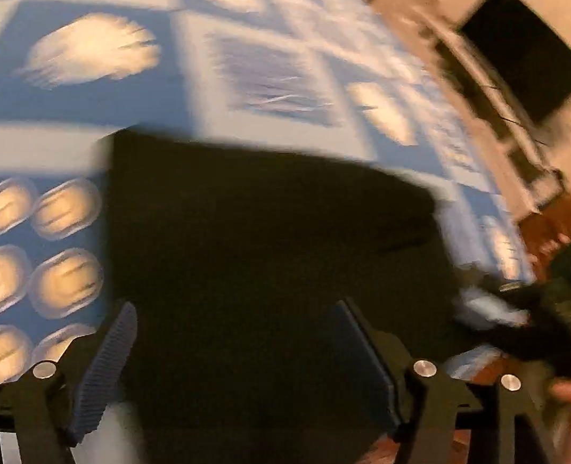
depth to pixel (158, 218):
0.20 meters
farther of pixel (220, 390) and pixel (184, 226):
pixel (184, 226)
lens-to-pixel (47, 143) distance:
0.19 meters
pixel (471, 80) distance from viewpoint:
1.51 meters
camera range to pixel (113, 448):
0.14 meters
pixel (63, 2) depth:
0.27 meters
